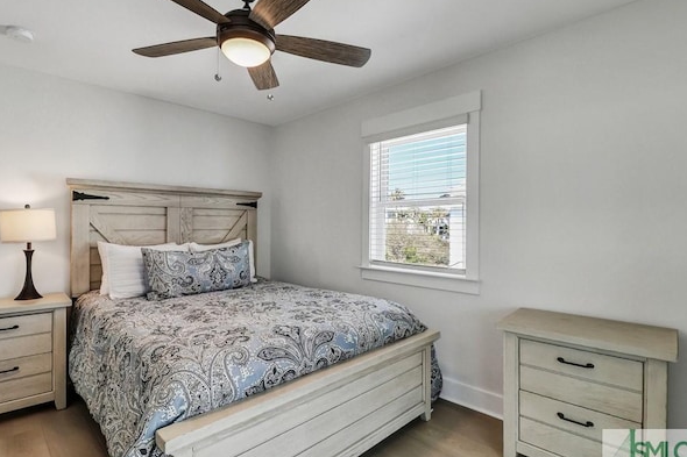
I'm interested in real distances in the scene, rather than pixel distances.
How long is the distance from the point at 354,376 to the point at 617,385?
1.24m

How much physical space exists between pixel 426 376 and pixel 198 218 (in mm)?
2632

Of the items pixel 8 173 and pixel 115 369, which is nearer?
pixel 115 369

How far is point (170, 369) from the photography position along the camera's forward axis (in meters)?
1.47

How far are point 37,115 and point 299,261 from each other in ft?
8.30

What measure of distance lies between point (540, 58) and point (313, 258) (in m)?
2.59

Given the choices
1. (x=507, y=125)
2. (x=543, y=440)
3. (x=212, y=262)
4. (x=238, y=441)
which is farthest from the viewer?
(x=212, y=262)

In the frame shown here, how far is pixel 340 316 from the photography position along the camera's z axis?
2.15 metres

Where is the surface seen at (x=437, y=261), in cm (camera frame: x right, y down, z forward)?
(74, 26, 286)

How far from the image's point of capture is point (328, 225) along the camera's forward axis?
367cm

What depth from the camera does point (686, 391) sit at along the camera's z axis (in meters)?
1.81

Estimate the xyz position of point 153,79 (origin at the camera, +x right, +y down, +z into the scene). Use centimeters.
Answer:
(-156, -122, 303)

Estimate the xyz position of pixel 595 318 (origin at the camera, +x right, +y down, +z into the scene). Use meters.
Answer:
(1.45, 0.52, 2.07)

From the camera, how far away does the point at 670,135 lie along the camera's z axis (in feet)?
6.13

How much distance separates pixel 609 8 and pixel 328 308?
2382mm

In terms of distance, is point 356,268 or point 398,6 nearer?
point 398,6

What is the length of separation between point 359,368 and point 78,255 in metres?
2.54

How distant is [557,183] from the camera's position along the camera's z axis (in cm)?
224

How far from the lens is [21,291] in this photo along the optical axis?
2.72 meters

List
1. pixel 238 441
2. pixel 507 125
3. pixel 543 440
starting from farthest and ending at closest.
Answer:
pixel 507 125 > pixel 543 440 > pixel 238 441

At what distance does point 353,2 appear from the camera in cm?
197

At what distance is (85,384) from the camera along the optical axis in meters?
2.37

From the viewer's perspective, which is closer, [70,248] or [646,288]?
[646,288]
